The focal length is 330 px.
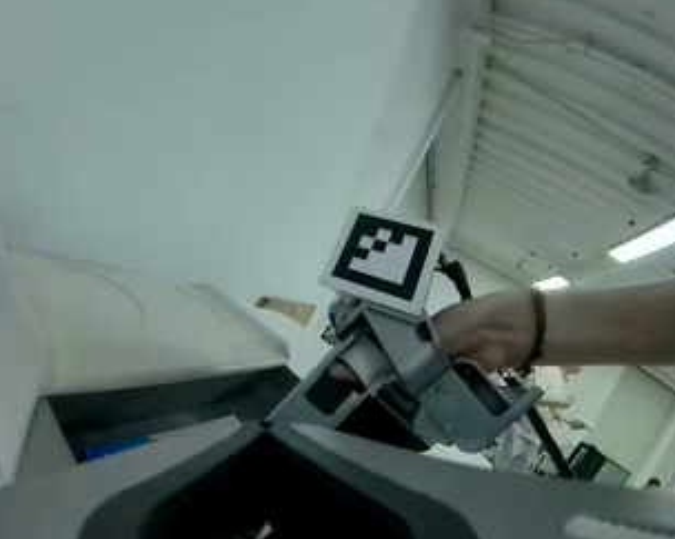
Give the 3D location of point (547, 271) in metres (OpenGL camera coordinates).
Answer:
(3.131, -0.049, -4.793)

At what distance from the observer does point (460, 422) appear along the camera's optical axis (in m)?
0.193

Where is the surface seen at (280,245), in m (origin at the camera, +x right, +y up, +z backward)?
(-0.189, 0.083, -1.114)

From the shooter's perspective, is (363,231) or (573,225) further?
(573,225)

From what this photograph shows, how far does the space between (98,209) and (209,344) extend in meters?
0.404

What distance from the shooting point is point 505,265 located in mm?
5372

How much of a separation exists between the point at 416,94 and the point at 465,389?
5.640 feet

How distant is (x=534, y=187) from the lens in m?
3.261

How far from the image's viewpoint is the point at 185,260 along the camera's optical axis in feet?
2.394

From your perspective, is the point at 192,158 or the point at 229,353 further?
the point at 192,158

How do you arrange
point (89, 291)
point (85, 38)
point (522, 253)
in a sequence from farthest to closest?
1. point (522, 253)
2. point (85, 38)
3. point (89, 291)

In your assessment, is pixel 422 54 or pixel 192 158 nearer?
pixel 192 158

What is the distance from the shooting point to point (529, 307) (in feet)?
0.712

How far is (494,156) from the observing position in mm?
3187

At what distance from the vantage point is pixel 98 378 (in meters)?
0.134

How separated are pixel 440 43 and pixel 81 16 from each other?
5.769ft

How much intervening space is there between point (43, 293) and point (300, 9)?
2.582 feet

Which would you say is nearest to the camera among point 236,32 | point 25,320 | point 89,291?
point 25,320

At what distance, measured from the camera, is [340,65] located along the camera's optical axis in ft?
2.925

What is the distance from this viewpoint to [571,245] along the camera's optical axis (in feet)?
12.633

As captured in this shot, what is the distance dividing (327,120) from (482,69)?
1807 millimetres

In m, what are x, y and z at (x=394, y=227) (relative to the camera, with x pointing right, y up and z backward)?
(0.038, 0.028, -0.224)

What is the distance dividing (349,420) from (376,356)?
0.063 metres
